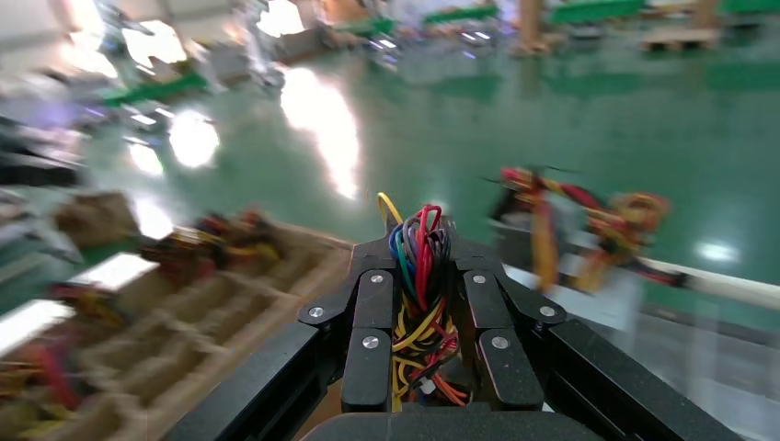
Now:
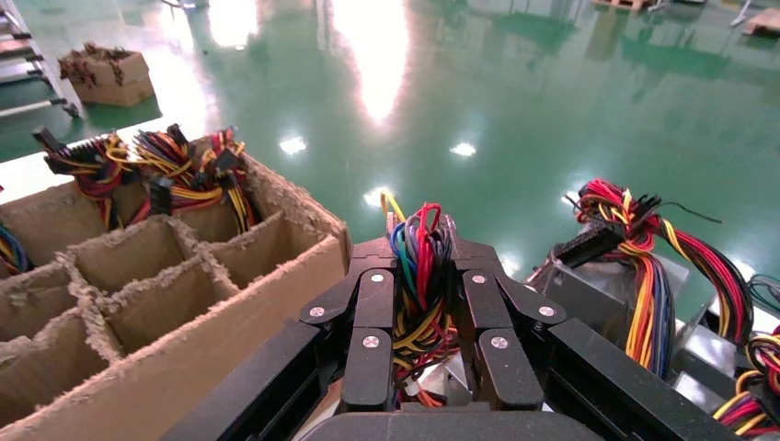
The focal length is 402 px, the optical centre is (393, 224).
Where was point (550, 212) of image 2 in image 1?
hidden
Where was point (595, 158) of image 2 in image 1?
hidden
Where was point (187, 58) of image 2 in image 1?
[163, 186]
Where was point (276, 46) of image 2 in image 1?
[241, 156]
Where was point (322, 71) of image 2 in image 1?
[290, 167]
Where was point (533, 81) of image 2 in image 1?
[479, 130]
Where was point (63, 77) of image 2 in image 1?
[60, 229]
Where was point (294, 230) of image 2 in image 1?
[316, 259]
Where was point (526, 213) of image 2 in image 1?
hidden
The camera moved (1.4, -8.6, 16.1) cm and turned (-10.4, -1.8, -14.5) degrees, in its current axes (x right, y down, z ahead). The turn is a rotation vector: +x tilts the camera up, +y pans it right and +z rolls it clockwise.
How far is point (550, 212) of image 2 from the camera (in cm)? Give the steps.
Match in image 1: hidden, so can't triangulate
Depth by eye ≈ 207.6 cm
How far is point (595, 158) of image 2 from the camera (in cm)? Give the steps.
Match in image 1: hidden, so can't triangulate
Depth by eye ≈ 246.6 cm
